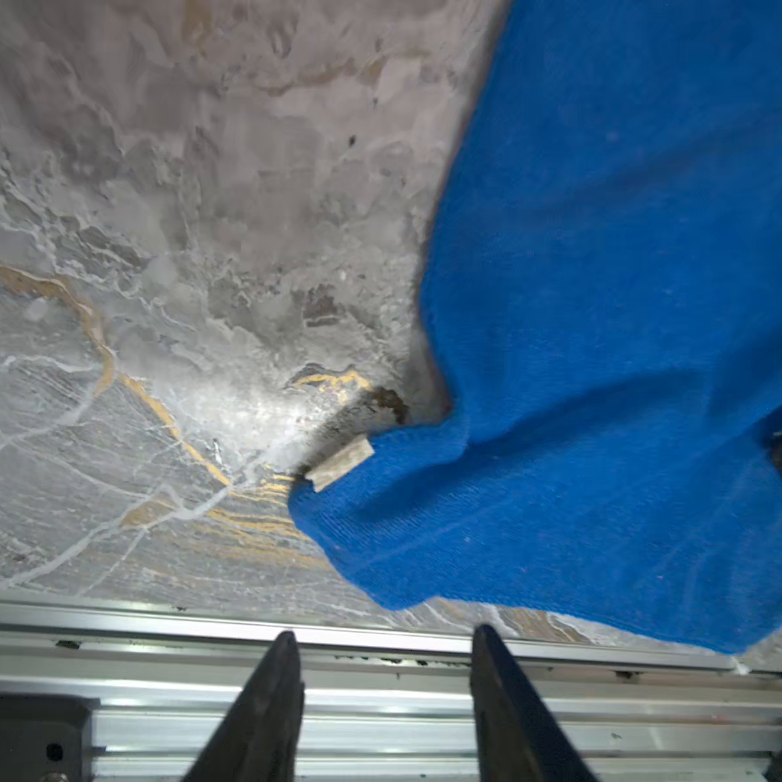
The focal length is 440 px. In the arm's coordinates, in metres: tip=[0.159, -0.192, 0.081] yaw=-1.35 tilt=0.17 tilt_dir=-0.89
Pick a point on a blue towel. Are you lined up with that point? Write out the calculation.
Blue towel: at (730, 226)
Spot straight below the gripper: (353, 487)
Offset right in the image ≈ 0.129 m
Offset up in the image ≈ 0.079 m
Image right, in the arm's axes = (cos(yaw), sin(yaw)) = (cos(-1.35), sin(-1.35)) = (0.219, -0.976)
Image up, in the arm's axes = (-sin(yaw), cos(yaw)) = (0.976, 0.219)
Move = offset right × image right + offset up × image up = 0.129 × (0.219, -0.976) + 0.079 × (0.976, 0.219) = (0.105, -0.109) m
Goal = tip + move = (0.159, -0.192) + (0.105, -0.109) = (0.264, -0.301) m
Length of the move = √(0.105² + (-0.109)²) = 0.151 m
Lined up (within 0.02 m)? 0.151 ≥ 0.02, so no
